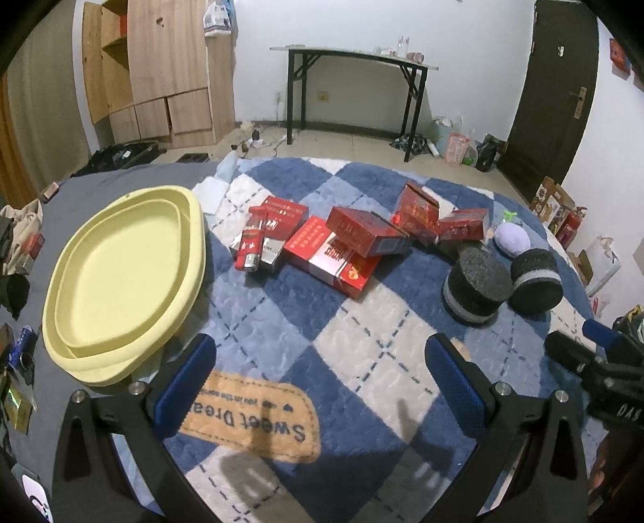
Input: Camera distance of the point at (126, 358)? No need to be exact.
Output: I'd estimate 15 centimeters.
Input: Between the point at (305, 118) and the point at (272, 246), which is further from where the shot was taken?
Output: The point at (305, 118) is deeper.
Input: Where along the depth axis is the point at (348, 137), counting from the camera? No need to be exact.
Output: It's roughly 170 centimeters from the lens.
